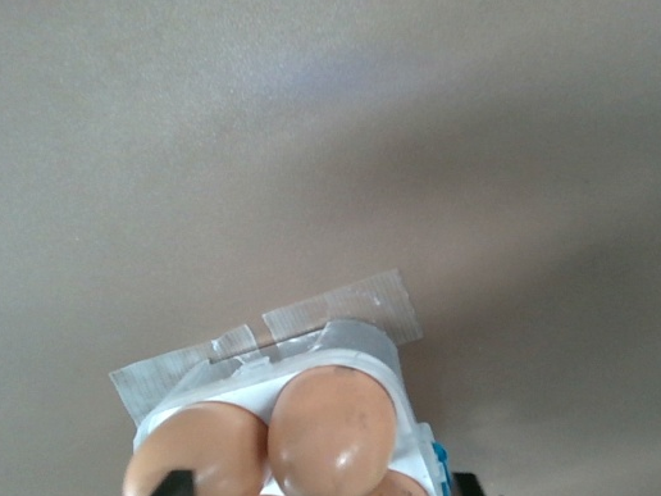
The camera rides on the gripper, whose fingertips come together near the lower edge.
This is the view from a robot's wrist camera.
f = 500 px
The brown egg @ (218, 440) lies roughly 1.5 inches from the fingertips.
